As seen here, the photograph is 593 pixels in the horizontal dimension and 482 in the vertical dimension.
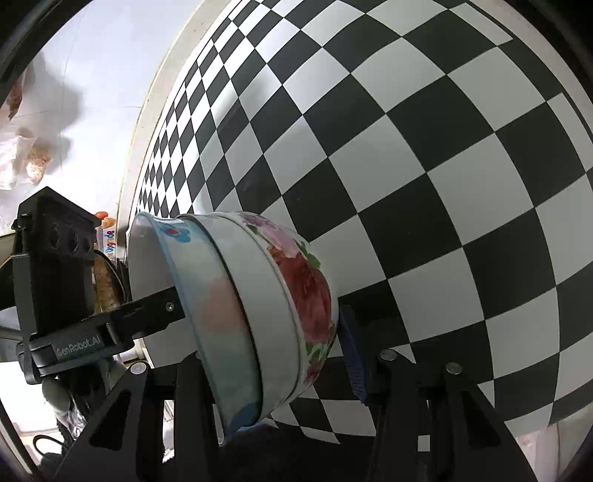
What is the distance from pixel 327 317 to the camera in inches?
4.00

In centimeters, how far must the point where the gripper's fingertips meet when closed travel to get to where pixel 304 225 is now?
5.6

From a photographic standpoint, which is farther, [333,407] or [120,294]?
[120,294]

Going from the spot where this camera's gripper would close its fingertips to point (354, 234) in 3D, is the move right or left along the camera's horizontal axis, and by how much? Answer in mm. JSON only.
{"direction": "right", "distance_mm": 32}

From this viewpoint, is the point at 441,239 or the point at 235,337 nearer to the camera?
the point at 235,337

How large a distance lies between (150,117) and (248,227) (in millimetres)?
427

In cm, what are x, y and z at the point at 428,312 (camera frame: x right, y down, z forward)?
(6.9, 3.1, 10.1)

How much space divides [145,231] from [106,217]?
718mm

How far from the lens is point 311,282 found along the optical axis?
0.327ft

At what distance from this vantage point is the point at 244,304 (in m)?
0.07

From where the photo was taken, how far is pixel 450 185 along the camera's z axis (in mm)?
85

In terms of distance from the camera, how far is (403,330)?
111mm

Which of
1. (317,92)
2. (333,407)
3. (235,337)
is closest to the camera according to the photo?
(235,337)

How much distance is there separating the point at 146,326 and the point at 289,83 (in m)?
0.19

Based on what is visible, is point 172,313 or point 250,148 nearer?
point 172,313

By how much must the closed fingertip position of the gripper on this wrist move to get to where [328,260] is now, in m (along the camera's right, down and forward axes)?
(0.019, -0.031, 0.008)

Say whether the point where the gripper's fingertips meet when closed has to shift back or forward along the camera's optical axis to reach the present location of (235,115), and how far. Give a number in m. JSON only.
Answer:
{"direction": "forward", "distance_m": 0.049}

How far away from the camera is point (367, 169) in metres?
0.11

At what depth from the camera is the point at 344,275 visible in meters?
0.13

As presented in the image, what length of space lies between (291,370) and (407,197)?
0.10 m

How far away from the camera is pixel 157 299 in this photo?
11.2 cm

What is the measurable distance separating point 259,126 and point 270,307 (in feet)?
0.48

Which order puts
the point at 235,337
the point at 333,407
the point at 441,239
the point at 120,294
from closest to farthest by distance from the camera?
the point at 235,337 < the point at 441,239 < the point at 333,407 < the point at 120,294

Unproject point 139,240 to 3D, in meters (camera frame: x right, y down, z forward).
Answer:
(-0.092, -0.006, 0.113)

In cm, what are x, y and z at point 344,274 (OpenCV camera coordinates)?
(2.8, 1.4, 13.1)

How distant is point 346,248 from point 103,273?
78.3 cm

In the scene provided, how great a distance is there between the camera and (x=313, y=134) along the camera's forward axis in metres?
0.13
